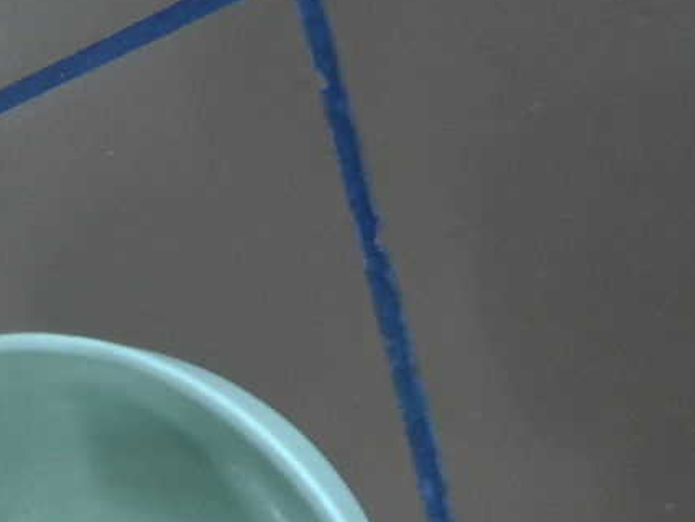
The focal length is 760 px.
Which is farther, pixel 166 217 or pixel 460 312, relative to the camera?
pixel 166 217

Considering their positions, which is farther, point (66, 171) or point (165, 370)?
point (66, 171)

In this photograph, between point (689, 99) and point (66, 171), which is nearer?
point (689, 99)

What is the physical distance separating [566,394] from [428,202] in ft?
0.239

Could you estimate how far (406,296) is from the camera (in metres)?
0.250

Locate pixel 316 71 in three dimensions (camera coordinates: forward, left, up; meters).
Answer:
(0.261, 0.011, 0.066)

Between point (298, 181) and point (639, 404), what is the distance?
0.429 feet

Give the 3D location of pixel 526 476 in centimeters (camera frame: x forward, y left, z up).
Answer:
(23.5, -5.5, -6.6)

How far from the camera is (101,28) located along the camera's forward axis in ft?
0.981

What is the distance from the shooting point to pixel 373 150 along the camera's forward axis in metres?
0.253

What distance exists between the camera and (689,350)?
8.49 inches

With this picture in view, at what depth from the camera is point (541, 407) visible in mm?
233

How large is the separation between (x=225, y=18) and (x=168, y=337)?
0.121 meters

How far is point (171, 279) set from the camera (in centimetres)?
28.8

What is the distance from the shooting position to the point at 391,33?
249 mm

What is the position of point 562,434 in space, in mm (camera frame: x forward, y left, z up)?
(230, -65, -52)

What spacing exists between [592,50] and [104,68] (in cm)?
18.5

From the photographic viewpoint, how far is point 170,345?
289 millimetres

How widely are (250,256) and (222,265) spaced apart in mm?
12

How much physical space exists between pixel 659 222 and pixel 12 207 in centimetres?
25.4

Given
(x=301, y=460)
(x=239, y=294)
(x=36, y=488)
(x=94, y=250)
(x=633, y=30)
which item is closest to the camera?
(x=301, y=460)

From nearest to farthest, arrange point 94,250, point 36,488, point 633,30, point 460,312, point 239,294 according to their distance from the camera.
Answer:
point 36,488 < point 633,30 < point 460,312 < point 239,294 < point 94,250

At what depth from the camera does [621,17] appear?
0.220 meters
